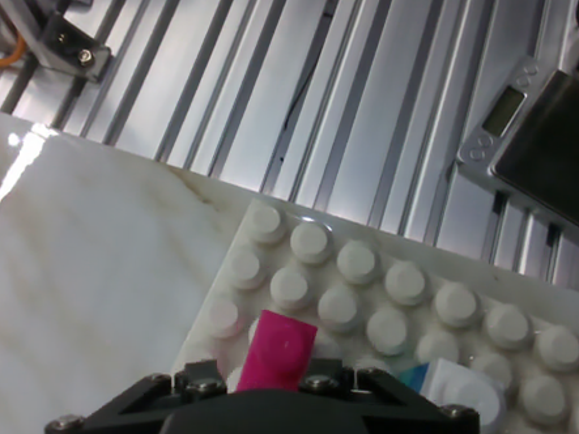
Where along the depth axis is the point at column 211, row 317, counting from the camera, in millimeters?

Around 346 millimeters.

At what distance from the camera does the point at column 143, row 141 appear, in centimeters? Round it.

The point at column 143, row 141 sits about 42 centimeters away.

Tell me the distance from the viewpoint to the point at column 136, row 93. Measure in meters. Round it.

Roughly 0.44 meters.

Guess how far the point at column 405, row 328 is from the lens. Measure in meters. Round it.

0.35 meters.

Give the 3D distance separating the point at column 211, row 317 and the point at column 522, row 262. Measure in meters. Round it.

Just about 0.22 meters.

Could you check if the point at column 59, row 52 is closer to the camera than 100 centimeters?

yes

